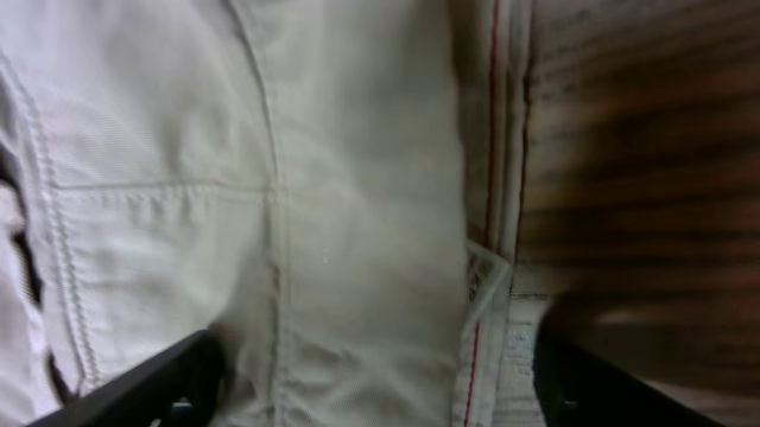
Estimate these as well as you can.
[INFO] the cloth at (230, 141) lateral side relative to the gripper: left
[INFO] measured depth of the cloth: 9 cm
[INFO] wrist cam up-down from the tool axis to the cloth: 5 cm up
